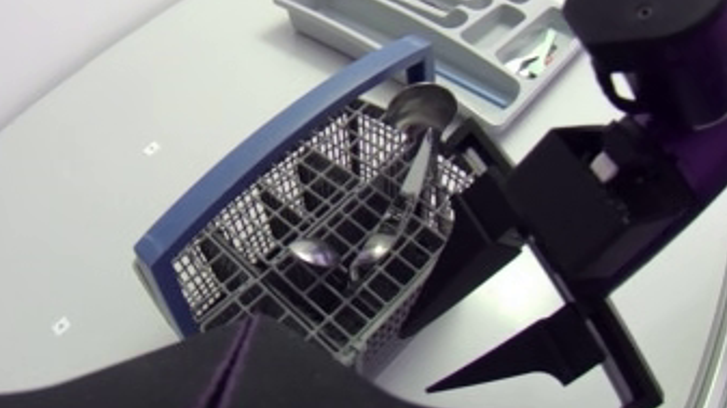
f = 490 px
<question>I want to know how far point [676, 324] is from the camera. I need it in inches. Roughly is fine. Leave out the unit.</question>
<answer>15</answer>
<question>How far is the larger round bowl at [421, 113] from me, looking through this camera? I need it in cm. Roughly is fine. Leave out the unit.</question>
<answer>28</answer>
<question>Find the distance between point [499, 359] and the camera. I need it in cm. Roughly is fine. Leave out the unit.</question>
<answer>21</answer>
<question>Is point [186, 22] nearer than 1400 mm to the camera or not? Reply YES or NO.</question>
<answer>YES</answer>
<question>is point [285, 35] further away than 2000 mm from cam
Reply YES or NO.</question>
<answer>NO</answer>
